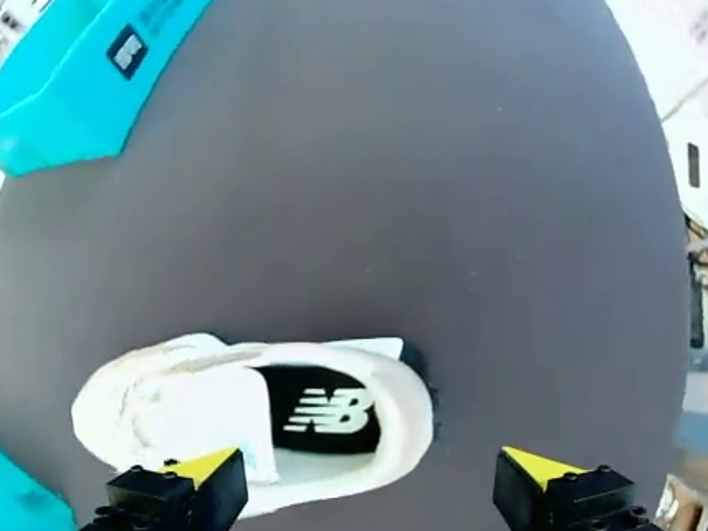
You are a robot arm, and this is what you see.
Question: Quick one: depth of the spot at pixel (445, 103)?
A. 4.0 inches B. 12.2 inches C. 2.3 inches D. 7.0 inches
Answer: B.

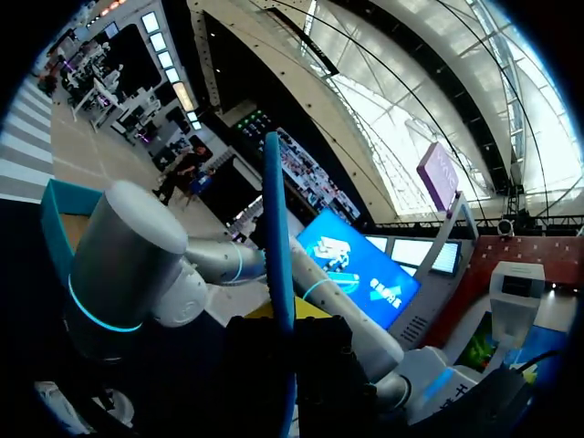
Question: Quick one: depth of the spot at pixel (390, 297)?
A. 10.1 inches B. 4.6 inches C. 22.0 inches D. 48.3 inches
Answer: D.

